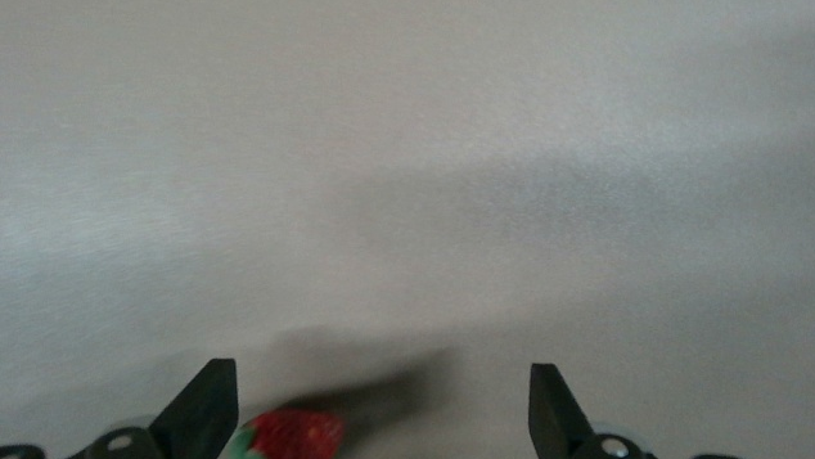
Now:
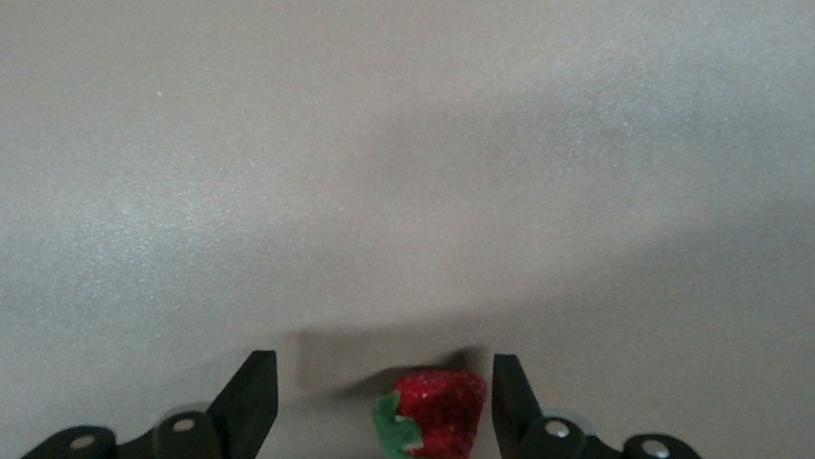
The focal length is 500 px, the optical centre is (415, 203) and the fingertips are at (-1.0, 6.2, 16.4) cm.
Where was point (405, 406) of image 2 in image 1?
[258, 441]
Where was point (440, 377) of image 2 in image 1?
[295, 417]
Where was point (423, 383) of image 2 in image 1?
[278, 421]
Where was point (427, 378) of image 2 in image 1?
[282, 417]
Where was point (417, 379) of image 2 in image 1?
[273, 417]
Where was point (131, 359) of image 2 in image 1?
out of view
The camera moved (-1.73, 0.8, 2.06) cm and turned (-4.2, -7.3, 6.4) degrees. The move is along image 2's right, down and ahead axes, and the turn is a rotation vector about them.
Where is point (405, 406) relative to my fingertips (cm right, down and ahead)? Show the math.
Same point in image 1: (258, 441)
Lens distortion: small
With the camera's turn undone = (258, 441) rotated by (4.2, 7.3, -6.4) degrees = (353, 403)
Parallax in x = 353 − 405 = -52 px
Pixels from centre = 353 − 415 = -62 px
Depth = (focal length × move right − pixels from centre × move ahead) / parallax = (500 × (-1.73) − (-62) × 2.06) / (-52) = (-865 − (-127.72)) / (-52) = -737.28 / (-52) = 14.2 cm
Right of the camera = (x − centre x) × depth / focal length = (405 − 415) × 14.2 / 500 = -0.3 cm
Down from the camera = (y − centre y) × depth / focal length = (406 − 203) × 14.2 / 500 = 5.8 cm
Offset = (right, down, depth) − fingertips = (-0.3, 5.8, 14.2) − (-1.0, 6.2, 16.4) = (0.7, -0.4, -2.2) cm
Would the fingertips close on that exact spot? yes
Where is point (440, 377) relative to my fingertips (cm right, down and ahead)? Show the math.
Same point in image 1: (295, 417)
Lens distortion: small
With the camera's turn undone = (295, 417) rotated by (4.2, 7.3, -6.4) degrees = (384, 379)
Parallax in x = 384 − 440 = -56 px
Pixels from centre = 384 − 415 = -31 px
Depth = (focal length × move right − pixels from centre × move ahead) / parallax = (500 × (-1.73) − (-31) × 2.06) / (-56) = (-865 − (-63.86)) / (-56) = -801.14 / (-56) = 14.3 cm
Right of the camera = (x − centre x) × depth / focal length = (440 − 415) × 14.3 / 500 = 0.7 cm
Down from the camera = (y − centre y) × depth / focal length = (377 − 203) × 14.3 / 500 = 5.0 cm
Offset = (right, down, depth) − fingertips = (0.7, 5.0, 14.3) − (-1.0, 6.2, 16.4) = (1.7, -1.2, -2.1) cm
Would the fingertips close on that exact spot? maybe
